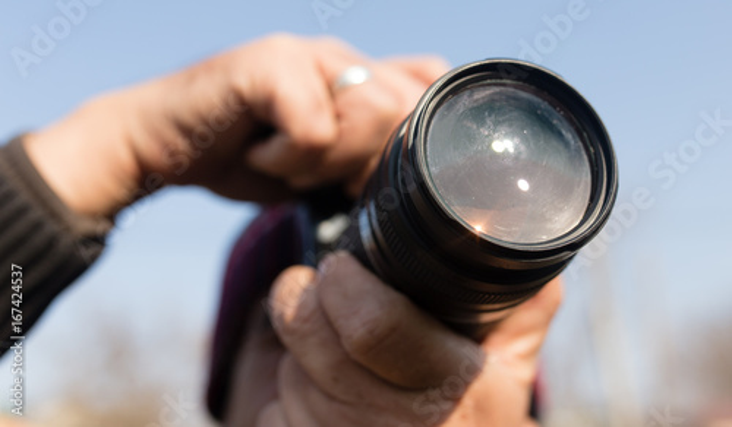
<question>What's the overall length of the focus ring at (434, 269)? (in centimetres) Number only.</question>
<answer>6.5</answer>
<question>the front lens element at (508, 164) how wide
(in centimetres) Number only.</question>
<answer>7.0</answer>
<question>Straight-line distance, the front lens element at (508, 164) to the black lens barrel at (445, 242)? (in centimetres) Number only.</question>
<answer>3.9</answer>
